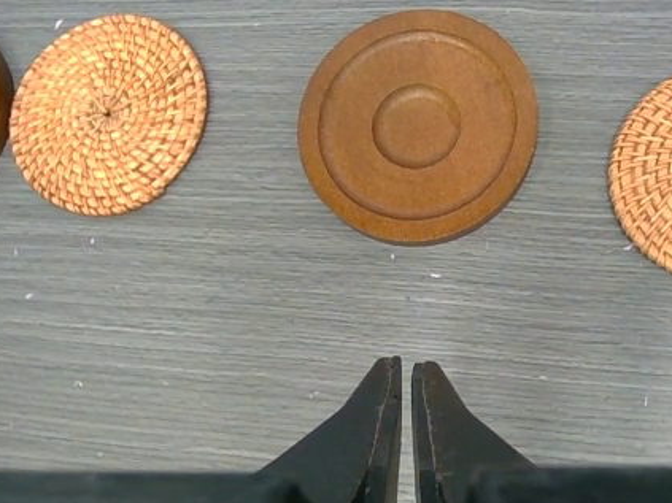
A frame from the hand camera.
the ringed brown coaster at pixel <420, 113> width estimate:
11 centimetres
